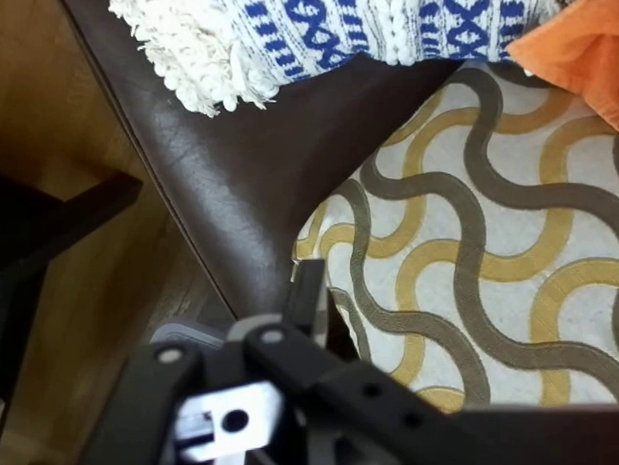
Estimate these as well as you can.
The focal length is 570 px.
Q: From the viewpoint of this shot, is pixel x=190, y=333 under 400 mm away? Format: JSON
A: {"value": false}
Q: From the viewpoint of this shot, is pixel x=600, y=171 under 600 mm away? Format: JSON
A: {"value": true}
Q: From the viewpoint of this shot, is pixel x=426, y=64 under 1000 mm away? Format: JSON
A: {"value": true}
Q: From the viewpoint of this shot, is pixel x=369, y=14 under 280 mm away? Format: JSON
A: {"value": false}
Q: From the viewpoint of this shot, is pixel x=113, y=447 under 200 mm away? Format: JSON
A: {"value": true}
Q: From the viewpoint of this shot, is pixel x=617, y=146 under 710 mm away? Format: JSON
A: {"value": true}
